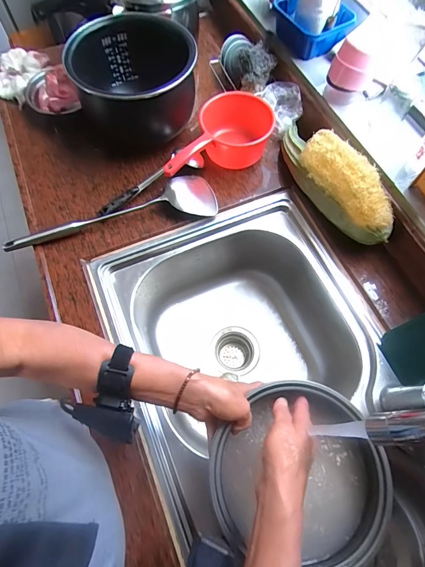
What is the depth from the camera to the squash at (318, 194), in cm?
57.6
